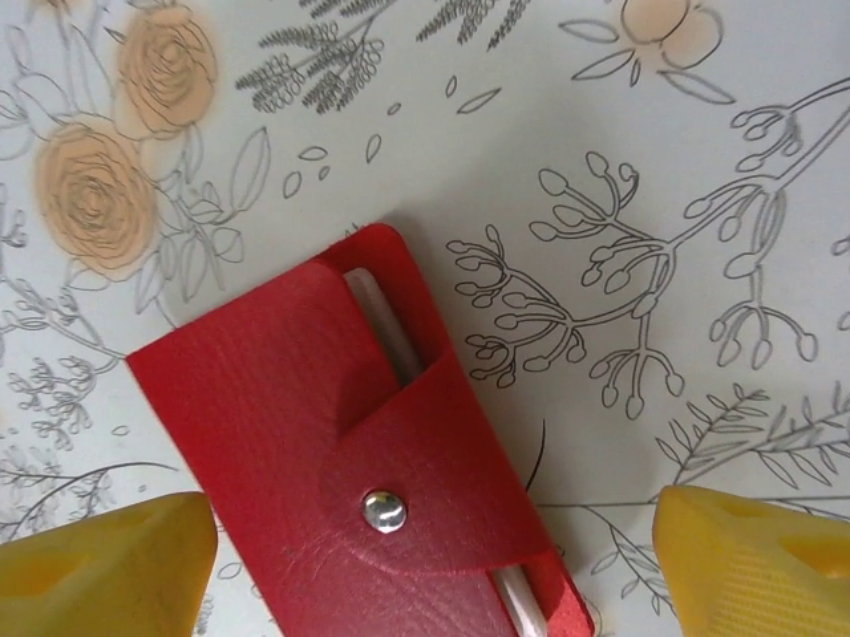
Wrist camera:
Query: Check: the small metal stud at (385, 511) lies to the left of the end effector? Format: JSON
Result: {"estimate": true}
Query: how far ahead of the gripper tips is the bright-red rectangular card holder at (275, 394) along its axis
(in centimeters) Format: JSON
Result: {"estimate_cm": 2.6}
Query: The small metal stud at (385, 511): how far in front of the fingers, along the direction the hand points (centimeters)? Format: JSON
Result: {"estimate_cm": 1.2}
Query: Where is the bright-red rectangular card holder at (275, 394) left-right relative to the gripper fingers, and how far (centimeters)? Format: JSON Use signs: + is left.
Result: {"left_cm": 3.4}
